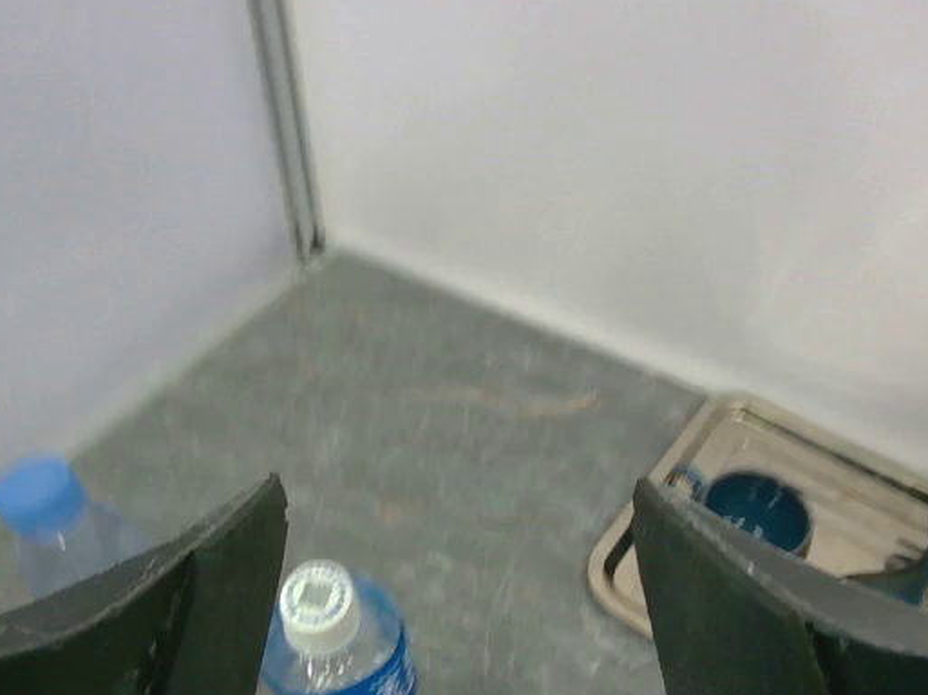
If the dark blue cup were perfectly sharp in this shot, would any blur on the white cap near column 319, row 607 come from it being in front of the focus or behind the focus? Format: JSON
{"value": "in front of the focus"}
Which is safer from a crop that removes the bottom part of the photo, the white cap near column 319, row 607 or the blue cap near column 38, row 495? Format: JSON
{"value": "the blue cap"}
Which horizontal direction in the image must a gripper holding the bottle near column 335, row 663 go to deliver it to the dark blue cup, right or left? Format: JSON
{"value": "right"}
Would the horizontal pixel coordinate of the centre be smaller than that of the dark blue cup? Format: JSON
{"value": "yes"}
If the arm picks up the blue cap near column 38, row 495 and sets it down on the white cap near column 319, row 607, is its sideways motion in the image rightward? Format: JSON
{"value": "yes"}
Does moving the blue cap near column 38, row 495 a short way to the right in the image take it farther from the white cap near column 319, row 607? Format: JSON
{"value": "no"}
